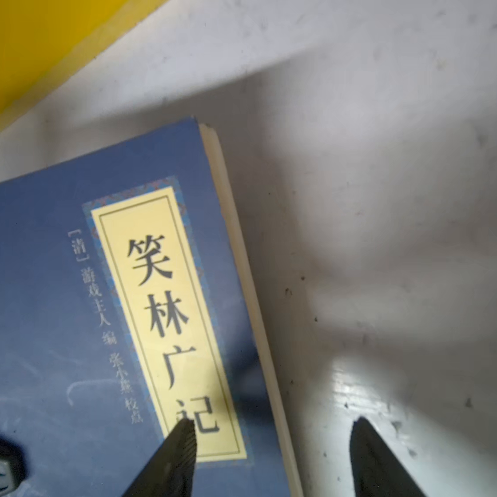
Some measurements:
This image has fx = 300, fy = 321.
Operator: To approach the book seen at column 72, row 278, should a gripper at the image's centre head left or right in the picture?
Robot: left
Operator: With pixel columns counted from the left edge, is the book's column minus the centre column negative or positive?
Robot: negative
